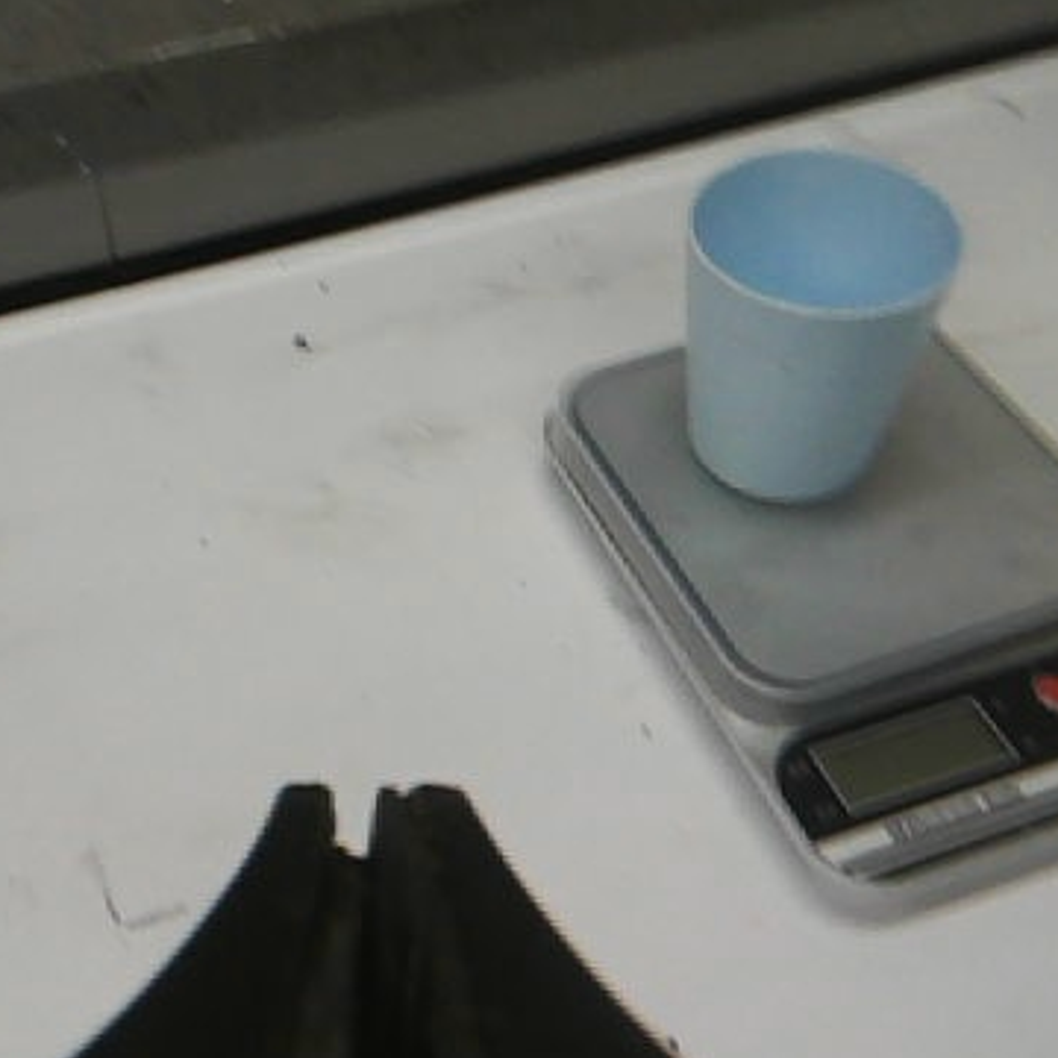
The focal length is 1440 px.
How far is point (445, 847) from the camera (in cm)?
10.8
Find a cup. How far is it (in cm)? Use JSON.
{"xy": [815, 321], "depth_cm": 38.3}
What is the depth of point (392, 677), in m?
0.46
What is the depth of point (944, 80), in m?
0.68
